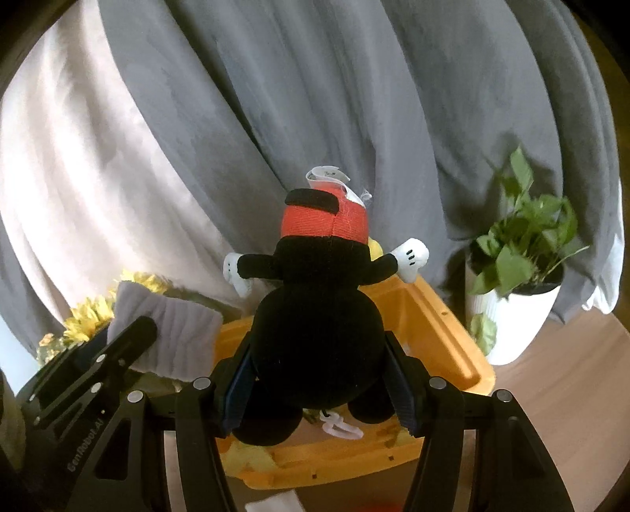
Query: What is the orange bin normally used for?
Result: Holding or storing things.
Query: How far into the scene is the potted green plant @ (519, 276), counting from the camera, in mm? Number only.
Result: 151
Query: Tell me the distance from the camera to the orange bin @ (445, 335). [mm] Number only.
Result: 205
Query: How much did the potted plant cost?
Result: Can't tell from the photo.
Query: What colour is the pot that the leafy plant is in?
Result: White.
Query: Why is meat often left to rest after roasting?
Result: Resting helps the meat keep its juices when it is cut.
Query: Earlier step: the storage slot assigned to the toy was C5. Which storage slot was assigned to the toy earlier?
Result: C5.
